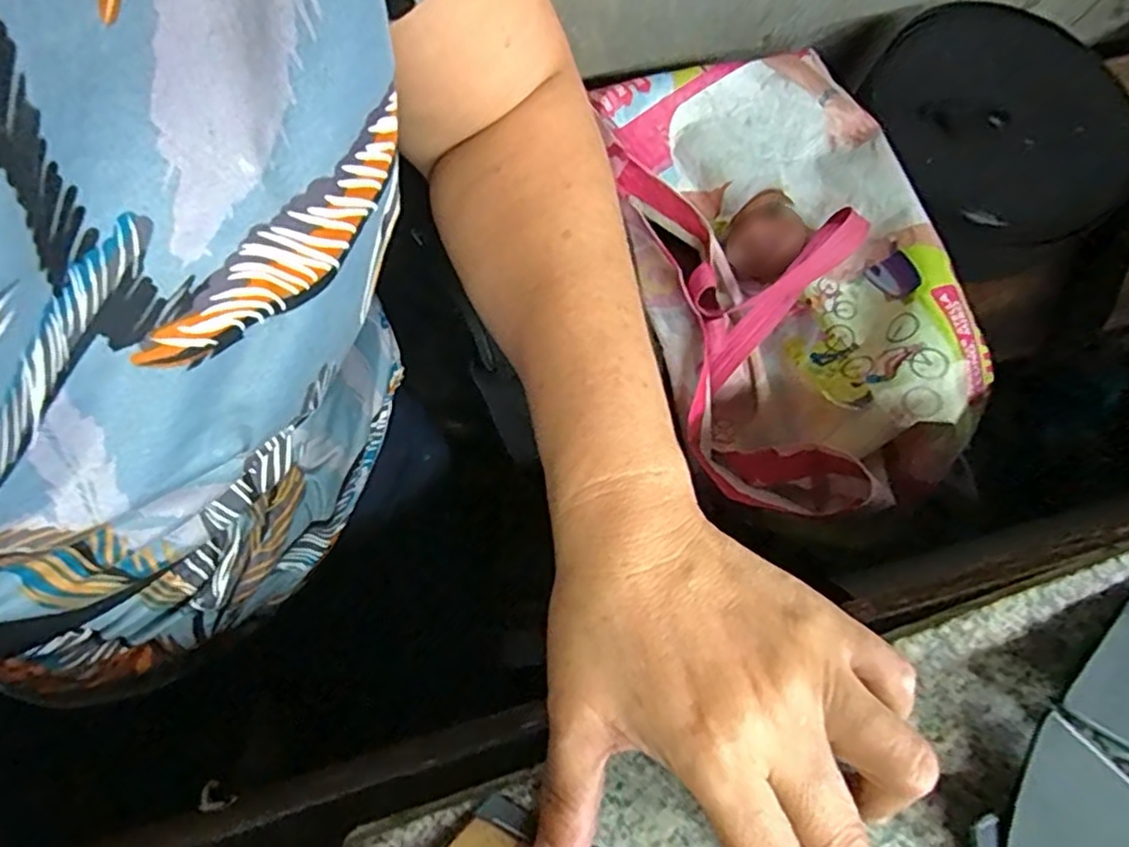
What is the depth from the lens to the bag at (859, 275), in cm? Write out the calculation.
Opposite edges: (741, 61), (868, 509)
Real size across the line of sight: about 34.0 cm
Size in pixels = sqrt((868 - 741)^2 + (509 - 61)^2) = 466 px
Focal length: about 660 px
Depth = focal length * real size / size in pixels = 660 * 34.0 / 466 = 48.2 cm
